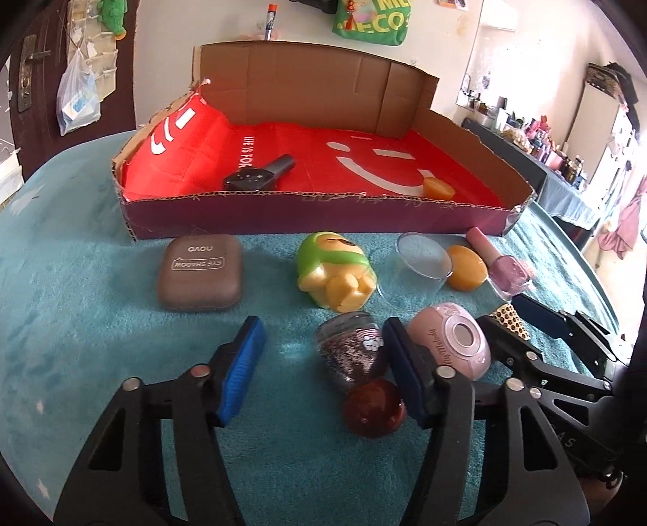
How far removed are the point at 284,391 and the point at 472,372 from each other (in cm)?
9.1

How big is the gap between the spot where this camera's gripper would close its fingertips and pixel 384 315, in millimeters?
38

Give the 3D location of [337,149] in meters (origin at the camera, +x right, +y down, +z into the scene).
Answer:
(0.020, -0.139, 0.298)

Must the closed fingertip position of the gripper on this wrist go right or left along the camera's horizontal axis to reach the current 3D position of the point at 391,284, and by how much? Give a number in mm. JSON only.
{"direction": "right", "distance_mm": 44}

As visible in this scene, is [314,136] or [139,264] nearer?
[139,264]

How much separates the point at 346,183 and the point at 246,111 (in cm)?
21.3

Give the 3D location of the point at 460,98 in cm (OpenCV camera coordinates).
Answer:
(80.2, -92.3, 105.5)

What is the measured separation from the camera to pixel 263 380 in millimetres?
102

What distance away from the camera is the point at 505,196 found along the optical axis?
21.9cm

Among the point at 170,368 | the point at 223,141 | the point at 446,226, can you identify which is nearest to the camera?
the point at 170,368

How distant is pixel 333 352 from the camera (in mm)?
99

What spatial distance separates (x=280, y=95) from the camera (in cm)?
30.6

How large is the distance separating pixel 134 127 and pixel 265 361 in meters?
1.467

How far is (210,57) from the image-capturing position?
0.236 m

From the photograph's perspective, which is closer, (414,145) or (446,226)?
(446,226)

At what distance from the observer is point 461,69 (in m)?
0.918

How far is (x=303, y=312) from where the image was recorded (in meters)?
0.133

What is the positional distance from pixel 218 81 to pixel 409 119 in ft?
1.025

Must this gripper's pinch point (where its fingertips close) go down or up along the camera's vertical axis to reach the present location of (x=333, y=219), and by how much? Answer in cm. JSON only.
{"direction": "up", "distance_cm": 6.1}

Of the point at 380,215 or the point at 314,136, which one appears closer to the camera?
the point at 380,215

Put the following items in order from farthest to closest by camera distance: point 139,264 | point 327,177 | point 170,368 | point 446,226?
point 327,177 > point 446,226 > point 139,264 > point 170,368

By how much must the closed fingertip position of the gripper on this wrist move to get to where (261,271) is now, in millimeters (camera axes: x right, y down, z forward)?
(-36, -27, 17)

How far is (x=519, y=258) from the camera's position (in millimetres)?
210

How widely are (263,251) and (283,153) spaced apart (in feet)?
0.498

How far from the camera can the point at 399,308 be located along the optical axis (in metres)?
0.145

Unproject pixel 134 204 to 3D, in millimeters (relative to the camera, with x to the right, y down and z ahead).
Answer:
(-112, -32, 116)

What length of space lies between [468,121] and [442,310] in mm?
1500
